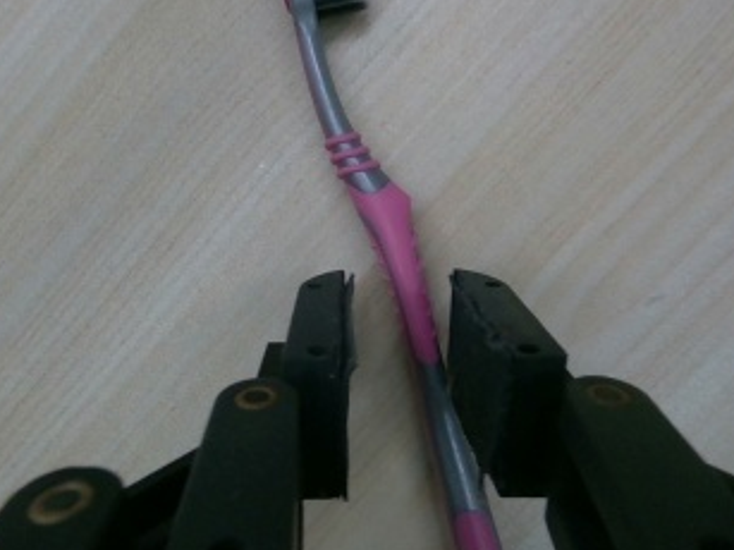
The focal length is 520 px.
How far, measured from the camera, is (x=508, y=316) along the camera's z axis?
7.9 centimetres

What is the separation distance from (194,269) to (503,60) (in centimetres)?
8.5

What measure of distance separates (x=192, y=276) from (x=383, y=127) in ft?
0.184

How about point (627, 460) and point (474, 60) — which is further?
point (474, 60)

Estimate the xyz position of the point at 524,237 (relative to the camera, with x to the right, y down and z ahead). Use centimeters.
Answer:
(3.5, -0.8, 11.7)

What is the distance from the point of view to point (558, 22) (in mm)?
117

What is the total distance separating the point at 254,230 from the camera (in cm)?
12.0

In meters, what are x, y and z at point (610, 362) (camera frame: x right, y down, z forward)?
(0.054, 0.019, 0.116)

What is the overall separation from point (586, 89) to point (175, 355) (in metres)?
0.112

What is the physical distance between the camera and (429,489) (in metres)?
0.117

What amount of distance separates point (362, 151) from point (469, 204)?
0.089ft

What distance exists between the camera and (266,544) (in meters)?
0.048

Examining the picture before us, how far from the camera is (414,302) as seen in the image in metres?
0.095

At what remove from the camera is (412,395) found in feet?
0.386

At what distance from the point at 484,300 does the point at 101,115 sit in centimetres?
10.0

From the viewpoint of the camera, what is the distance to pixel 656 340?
0.378 feet

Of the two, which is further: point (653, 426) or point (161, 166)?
point (161, 166)

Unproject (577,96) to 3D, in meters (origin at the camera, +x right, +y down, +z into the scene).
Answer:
(0.047, -0.040, 0.117)

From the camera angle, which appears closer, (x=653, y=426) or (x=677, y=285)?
(x=653, y=426)

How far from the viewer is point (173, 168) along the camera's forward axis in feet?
0.398

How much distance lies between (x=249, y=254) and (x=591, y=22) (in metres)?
0.093
